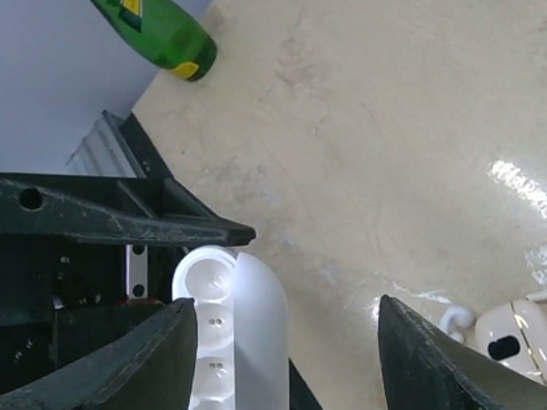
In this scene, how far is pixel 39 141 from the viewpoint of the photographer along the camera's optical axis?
2.357 feet

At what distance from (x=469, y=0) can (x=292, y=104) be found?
177mm

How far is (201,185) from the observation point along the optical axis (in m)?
0.558

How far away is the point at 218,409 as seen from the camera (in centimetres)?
15.9

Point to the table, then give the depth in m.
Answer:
(453, 117), 0.396 m

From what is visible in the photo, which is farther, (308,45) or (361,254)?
(308,45)

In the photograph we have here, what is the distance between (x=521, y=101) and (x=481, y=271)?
0.125 metres

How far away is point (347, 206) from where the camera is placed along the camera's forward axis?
430 millimetres

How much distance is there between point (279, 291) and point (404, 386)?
0.210 ft

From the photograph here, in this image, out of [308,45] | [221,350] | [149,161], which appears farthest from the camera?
[149,161]

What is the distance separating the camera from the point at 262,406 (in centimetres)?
15.4

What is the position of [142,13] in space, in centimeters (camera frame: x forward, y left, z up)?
(54.5, 13.2, 19.2)

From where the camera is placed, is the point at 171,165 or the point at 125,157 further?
the point at 125,157

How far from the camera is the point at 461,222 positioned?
14.26 inches

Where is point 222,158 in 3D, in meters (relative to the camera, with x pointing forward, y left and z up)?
(0.551, 0.053, 0.048)

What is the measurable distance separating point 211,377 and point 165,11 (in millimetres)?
484

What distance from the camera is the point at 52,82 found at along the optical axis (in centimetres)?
68.0

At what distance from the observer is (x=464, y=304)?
0.340 m
